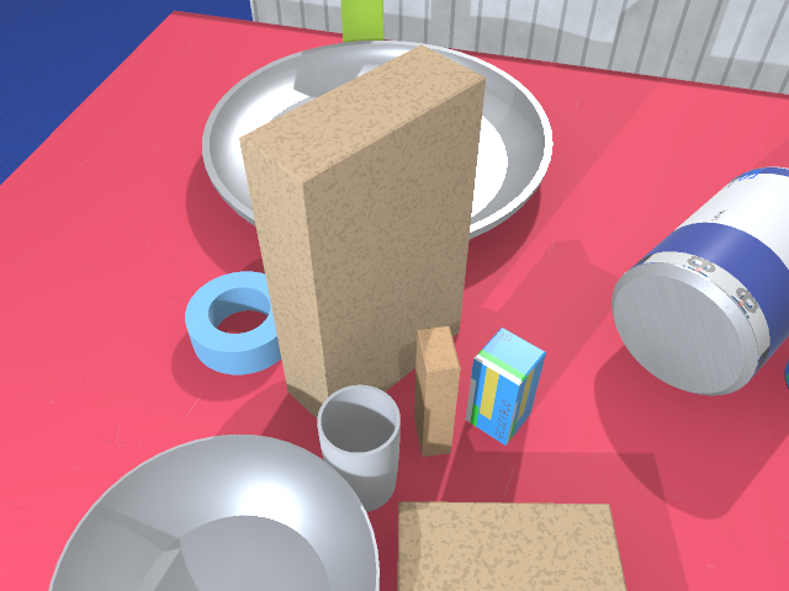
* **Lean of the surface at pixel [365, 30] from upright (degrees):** 0
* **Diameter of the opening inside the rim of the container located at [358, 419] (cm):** 3.0
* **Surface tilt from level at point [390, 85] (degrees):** 0
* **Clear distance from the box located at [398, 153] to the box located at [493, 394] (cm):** 3.6
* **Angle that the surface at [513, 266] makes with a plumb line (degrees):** 90
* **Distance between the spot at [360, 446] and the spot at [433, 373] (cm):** 6.7
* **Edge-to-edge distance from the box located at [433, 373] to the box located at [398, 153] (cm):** 2.0
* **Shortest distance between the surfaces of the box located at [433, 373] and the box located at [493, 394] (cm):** 1.1
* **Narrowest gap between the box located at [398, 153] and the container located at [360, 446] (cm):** 1.2
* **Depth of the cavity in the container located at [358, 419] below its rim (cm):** 5.0
